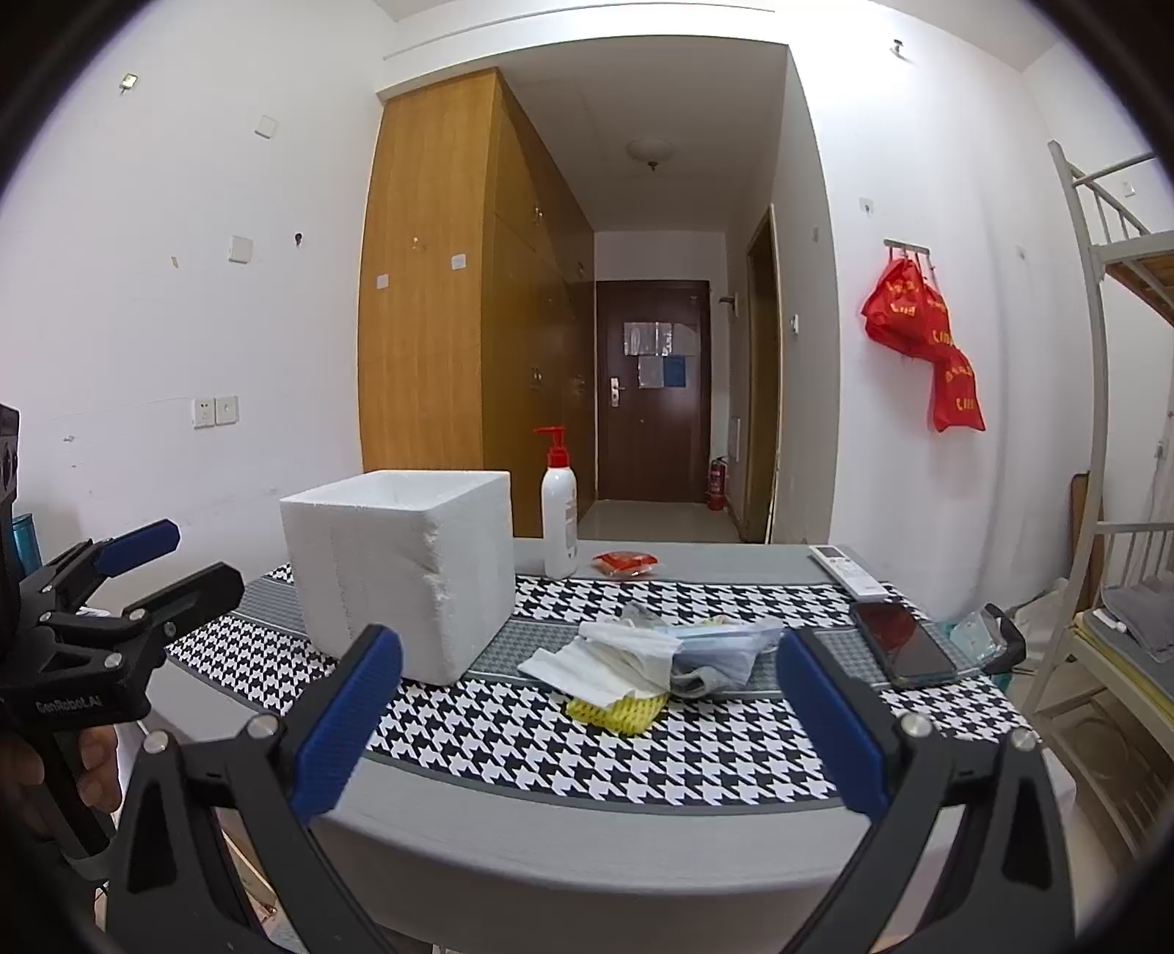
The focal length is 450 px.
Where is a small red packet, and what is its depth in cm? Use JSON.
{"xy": [621, 564], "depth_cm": 58.9}
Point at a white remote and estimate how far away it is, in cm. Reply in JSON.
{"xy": [850, 574], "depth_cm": 51.9}
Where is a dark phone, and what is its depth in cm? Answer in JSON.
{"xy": [899, 641], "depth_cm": 36.0}
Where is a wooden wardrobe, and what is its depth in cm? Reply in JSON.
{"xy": [478, 243], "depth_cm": 147.7}
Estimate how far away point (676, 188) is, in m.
2.664
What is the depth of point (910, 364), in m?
1.196
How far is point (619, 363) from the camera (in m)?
3.946
